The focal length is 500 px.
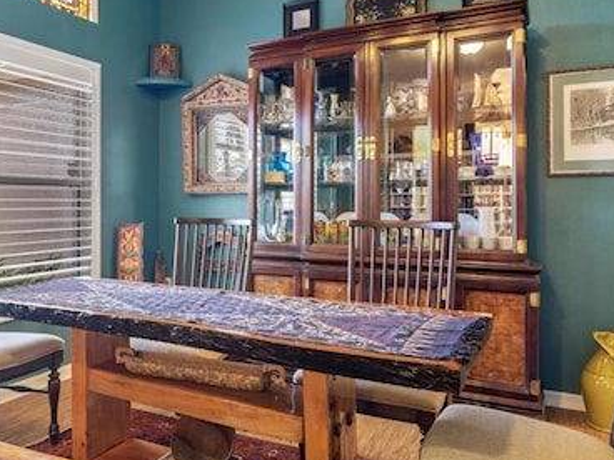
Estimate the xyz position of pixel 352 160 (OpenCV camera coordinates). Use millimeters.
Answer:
(267, -436, 3179)

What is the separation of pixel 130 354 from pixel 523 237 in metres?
2.10

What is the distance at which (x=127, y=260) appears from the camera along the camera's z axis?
3620mm

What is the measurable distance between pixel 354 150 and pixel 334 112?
0.29 meters

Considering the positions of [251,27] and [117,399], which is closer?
[117,399]

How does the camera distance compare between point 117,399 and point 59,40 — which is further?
point 59,40

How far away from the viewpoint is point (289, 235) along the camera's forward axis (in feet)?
10.9

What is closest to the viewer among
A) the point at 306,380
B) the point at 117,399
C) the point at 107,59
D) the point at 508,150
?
the point at 306,380

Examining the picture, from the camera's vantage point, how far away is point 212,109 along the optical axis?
3844 millimetres

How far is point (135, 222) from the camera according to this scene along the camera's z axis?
3787 mm

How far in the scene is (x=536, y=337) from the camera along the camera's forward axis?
282cm

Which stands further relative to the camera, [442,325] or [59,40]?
[59,40]

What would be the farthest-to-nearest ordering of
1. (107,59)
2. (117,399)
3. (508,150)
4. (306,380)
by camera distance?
(107,59), (508,150), (117,399), (306,380)

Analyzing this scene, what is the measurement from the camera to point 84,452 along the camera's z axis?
1.78 metres

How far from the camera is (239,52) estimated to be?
376 cm

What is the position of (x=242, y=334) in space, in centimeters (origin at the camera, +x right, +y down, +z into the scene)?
(-18, 28, 138)

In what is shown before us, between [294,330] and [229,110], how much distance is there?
2706 millimetres

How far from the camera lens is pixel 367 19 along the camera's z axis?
3.37 meters

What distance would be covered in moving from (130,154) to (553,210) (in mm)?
2864

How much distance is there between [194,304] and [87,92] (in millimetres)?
2263

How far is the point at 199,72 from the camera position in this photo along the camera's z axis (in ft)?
12.7

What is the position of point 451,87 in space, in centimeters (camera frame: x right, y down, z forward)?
(78, -80, 289)

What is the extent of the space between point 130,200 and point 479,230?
96.3 inches
